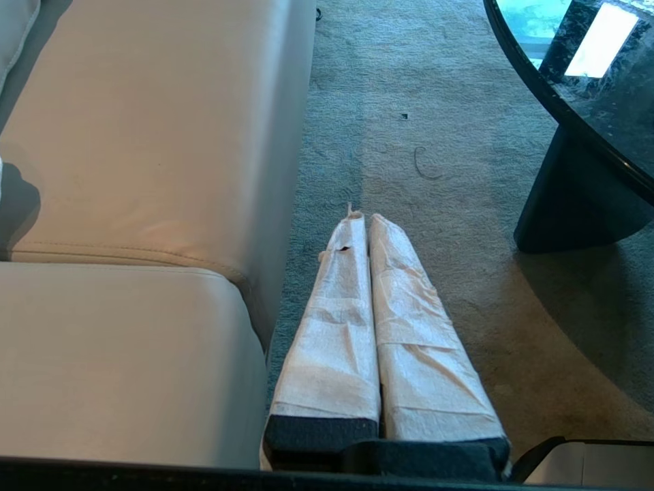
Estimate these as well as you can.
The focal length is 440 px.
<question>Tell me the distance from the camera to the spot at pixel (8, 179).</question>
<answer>37.4cm</answer>
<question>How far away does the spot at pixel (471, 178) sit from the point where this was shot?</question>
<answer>94.5cm</answer>
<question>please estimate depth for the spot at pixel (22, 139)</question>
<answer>39.0cm</answer>
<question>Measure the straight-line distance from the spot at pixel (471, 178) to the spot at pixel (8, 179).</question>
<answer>81.9cm</answer>
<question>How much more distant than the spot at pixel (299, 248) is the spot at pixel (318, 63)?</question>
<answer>30.7cm</answer>
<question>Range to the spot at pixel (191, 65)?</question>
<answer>44.7cm</answer>
